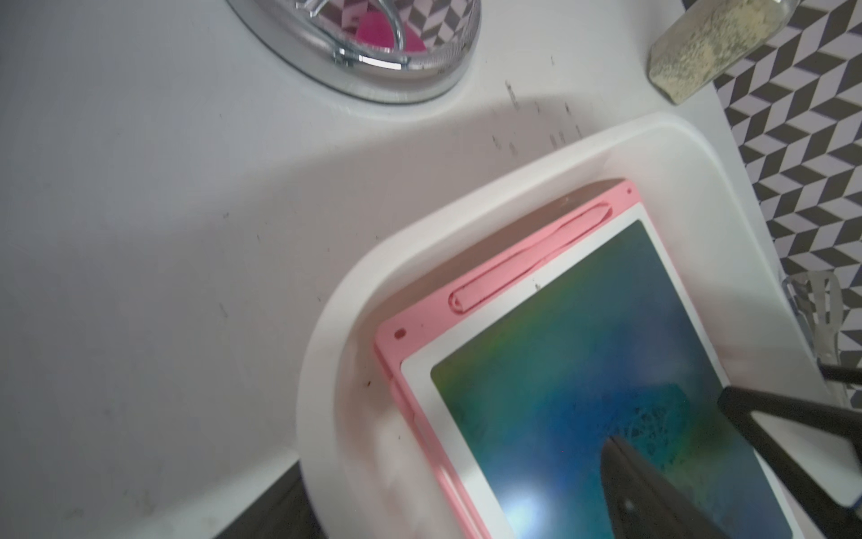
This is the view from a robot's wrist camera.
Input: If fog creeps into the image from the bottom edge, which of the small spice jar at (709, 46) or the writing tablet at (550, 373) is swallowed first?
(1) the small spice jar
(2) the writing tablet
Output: 2
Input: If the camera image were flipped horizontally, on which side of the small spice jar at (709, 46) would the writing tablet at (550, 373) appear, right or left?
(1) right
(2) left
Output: 1
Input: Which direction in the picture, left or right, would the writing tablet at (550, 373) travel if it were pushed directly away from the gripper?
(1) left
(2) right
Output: 2
